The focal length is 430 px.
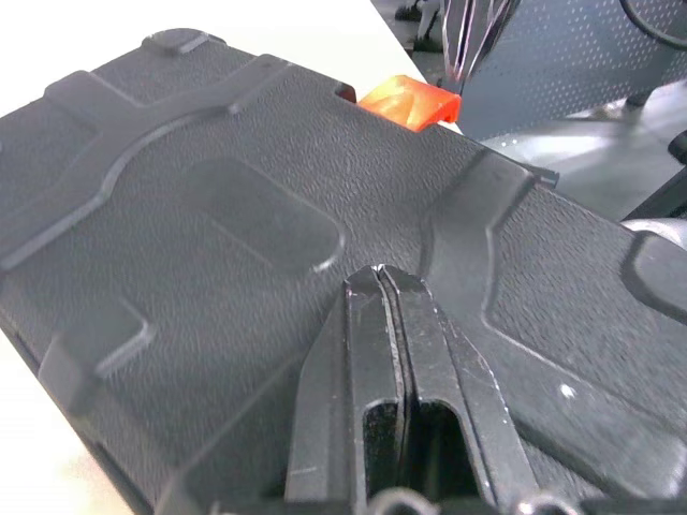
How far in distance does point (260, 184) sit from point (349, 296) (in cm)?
4.9

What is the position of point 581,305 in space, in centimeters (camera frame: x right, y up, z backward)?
(6.0, -1.2, -10.6)

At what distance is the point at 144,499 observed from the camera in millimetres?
89

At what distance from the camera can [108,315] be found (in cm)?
10.4

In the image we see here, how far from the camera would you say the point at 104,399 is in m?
0.093

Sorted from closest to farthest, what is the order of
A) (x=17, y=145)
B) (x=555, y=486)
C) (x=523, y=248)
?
(x=555, y=486) < (x=523, y=248) < (x=17, y=145)

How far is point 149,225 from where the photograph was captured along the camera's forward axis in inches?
4.84

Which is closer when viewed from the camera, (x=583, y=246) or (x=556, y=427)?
(x=556, y=427)

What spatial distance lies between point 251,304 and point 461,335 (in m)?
0.050

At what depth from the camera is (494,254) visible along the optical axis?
114 millimetres

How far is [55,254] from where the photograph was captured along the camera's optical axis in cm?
11.8

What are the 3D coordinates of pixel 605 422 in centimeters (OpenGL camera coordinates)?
(5.4, -3.4, -8.7)

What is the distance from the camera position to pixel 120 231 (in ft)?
0.400

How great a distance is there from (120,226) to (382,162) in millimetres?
82

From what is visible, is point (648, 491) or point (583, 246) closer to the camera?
point (648, 491)

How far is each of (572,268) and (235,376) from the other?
0.093 m

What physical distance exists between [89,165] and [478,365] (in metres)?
0.136

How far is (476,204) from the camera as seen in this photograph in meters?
0.125

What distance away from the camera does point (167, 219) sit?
12.4 centimetres

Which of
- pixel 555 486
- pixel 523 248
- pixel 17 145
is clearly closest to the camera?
pixel 555 486

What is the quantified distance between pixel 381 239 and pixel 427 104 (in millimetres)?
63

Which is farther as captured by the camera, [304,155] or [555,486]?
[304,155]

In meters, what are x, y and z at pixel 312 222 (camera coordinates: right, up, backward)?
(-0.009, 0.010, -0.121)
